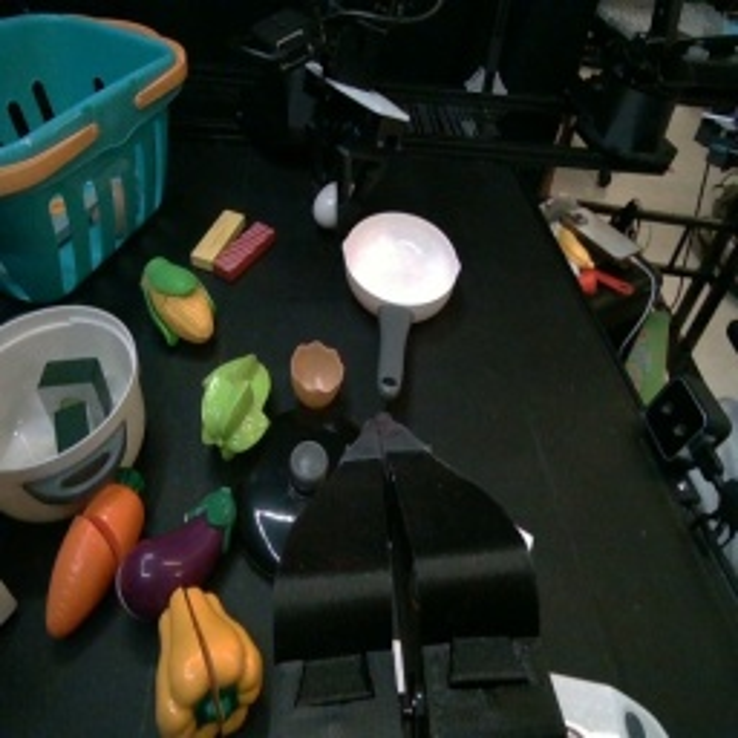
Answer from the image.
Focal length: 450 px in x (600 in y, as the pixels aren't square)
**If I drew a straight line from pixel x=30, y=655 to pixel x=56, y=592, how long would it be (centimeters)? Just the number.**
3.3

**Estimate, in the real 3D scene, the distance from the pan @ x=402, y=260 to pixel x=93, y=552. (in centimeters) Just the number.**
32.3

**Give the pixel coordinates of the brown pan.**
No brown pan visible.

